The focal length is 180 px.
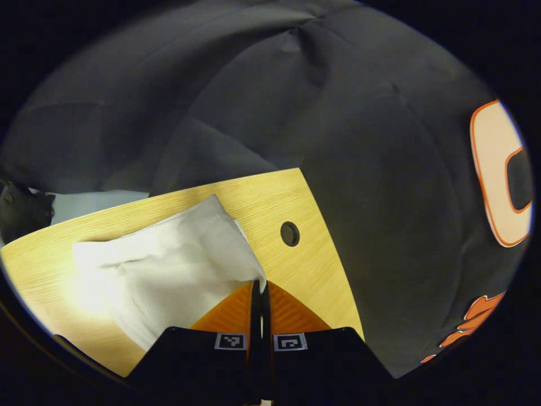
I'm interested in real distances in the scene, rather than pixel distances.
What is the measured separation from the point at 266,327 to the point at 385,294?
37.2 centimetres

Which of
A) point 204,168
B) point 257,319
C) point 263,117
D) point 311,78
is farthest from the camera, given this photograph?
point 204,168

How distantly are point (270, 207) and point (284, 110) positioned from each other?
0.235 m

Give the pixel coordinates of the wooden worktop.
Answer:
(306,270)

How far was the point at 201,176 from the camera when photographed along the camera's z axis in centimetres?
51.1

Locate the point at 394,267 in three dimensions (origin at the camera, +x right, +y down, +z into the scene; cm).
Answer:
(25.2, 14.3, 27.8)

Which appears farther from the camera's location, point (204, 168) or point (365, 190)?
point (204, 168)

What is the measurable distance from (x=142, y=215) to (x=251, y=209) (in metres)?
0.190

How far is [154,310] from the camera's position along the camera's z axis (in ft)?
0.436

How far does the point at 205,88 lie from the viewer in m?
0.321

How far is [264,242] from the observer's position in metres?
0.324

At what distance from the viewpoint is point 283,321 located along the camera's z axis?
81 mm

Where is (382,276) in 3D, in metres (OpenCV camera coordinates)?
(0.241, 0.173, 0.301)

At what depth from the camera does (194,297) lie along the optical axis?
0.520ft

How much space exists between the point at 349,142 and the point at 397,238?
0.222m

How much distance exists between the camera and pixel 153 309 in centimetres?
13.3

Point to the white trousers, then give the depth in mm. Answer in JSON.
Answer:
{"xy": [165, 270], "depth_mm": 163}

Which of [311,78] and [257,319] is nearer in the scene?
[257,319]

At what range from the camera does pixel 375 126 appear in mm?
253
